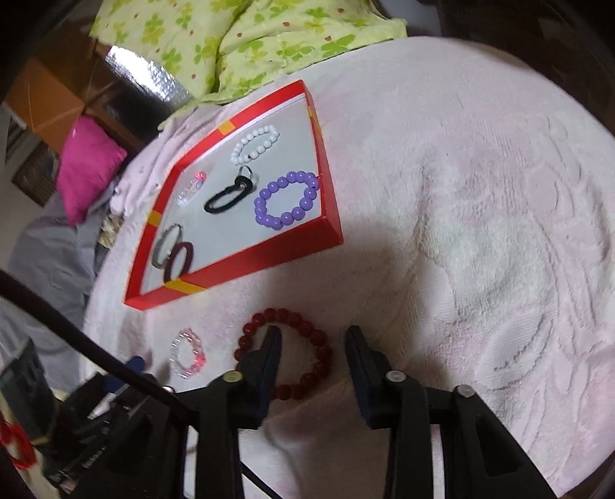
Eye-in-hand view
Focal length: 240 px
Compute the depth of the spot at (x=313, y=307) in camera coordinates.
14 cm

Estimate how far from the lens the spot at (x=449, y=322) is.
10 cm

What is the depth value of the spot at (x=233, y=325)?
16 cm

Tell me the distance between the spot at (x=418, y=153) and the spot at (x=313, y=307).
14 cm

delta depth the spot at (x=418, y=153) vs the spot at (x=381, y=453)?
7 cm

